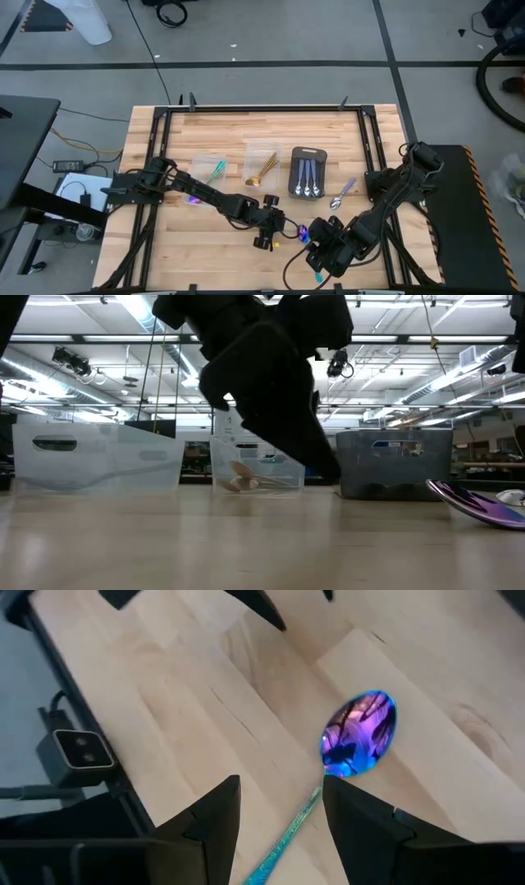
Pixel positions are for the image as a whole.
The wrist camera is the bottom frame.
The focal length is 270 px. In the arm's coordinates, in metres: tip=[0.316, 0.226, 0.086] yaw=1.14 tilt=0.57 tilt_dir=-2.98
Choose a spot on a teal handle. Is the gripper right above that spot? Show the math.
Teal handle: pixel (289, 831)
Going straight down, the gripper lands at: (318, 776)
Gap right in the image ≈ -0.022 m
Gap up in the image ≈ -0.042 m
Image right, in the arm's axes = (cos(yaw), sin(yaw)) = (cos(1.14), sin(1.14)) = (0.418, 0.909)
Image up, in the arm's axes = (-sin(yaw), cos(yaw)) = (-0.909, 0.418)
Move = gap right * image right + gap up * image up = -0.022 * (0.418, 0.909) + (-0.042) * (-0.909, 0.418) = (0.029, -0.038) m
Target = tip + move = (0.316, 0.226) + (0.029, -0.038) = (0.345, 0.188) m
Length of the move = sqrt(0.029^2 + (-0.038)^2) = 0.048 m
Lined up (within 0.02 m)? 0.048 >= 0.02, so no
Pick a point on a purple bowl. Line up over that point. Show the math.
Purple bowl: pixel (360, 733)
Going straight down, the gripper lands at: (318, 776)
Gap right in the image ≈ 0.031 m
Gap up in the image ≈ 0.029 m
Image right, in the arm's axes = (cos(yaw), sin(yaw)) = (cos(1.14), sin(1.14)) = (0.418, 0.909)
Image up, in the arm's axes = (-sin(yaw), cos(yaw)) = (-0.909, 0.418)
Move = gap right * image right + gap up * image up = 0.031 * (0.418, 0.909) + 0.029 * (-0.909, 0.418) = (-0.013, 0.040) m
Target = tip + move = (0.316, 0.226) + (-0.013, 0.040) = (0.303, 0.266) m
Length of the move = sqrt((-0.013)^2 + 0.040^2) = 0.042 m
Lined up before the move (within 0.02 m)? 0.042 >= 0.02, so no
